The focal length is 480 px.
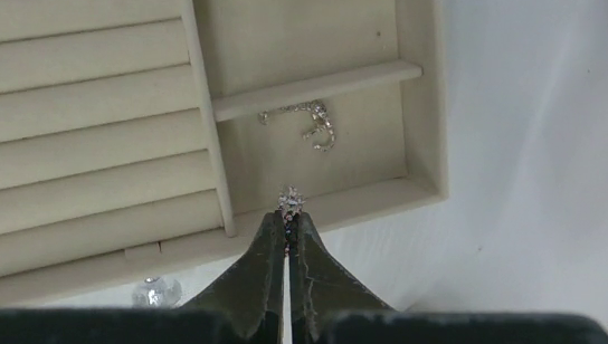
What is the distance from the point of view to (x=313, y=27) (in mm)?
175

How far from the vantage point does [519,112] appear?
8.61 inches

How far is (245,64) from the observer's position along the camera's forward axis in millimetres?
170

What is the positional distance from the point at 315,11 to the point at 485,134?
0.319ft

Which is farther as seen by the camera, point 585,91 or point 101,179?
point 585,91

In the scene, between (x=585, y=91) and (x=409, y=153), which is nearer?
(x=409, y=153)

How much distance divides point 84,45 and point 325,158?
96mm

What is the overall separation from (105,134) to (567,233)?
0.224 meters

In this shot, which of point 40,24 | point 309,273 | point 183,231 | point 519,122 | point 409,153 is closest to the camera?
point 309,273

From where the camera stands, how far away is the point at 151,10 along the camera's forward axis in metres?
0.151

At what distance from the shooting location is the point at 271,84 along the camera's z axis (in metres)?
0.176

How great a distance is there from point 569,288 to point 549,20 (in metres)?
0.142

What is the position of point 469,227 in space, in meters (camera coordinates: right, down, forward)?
(0.078, 0.026, 0.229)

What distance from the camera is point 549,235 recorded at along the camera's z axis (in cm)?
24.5

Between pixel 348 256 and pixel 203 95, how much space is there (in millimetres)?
99

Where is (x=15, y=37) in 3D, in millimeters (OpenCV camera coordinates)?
(-87, -40, 142)

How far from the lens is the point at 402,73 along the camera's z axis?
0.180 m

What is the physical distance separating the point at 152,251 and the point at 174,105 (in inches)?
2.05

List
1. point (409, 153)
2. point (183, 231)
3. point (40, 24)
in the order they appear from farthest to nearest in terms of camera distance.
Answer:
point (409, 153) → point (183, 231) → point (40, 24)

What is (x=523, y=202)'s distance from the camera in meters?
0.234

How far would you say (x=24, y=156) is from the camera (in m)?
0.152

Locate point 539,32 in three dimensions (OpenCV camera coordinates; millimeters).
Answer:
(102, -60, 210)
